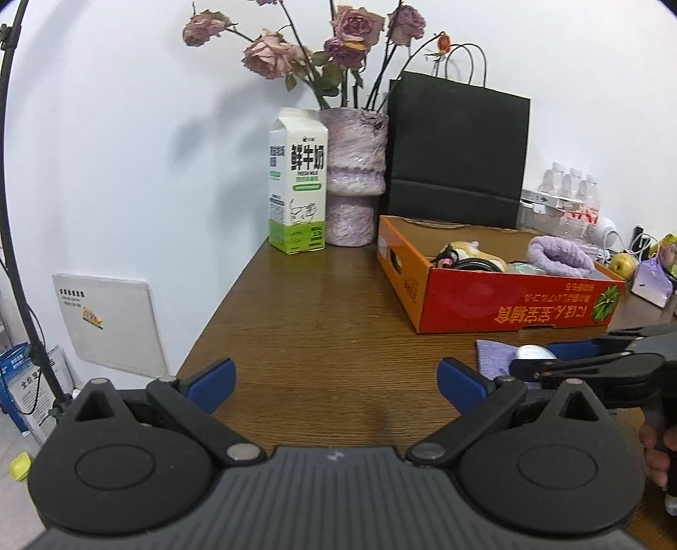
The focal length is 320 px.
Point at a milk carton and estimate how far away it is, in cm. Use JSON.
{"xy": [297, 138], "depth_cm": 43.6}
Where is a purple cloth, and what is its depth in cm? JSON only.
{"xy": [558, 257], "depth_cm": 35.3}
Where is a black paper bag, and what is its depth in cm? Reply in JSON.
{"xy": [457, 140], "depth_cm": 48.5}
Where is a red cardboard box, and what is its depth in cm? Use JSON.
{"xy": [443, 300], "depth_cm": 29.2}
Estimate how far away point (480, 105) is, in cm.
45.6
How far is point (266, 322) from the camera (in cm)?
31.5
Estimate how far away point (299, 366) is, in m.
0.256
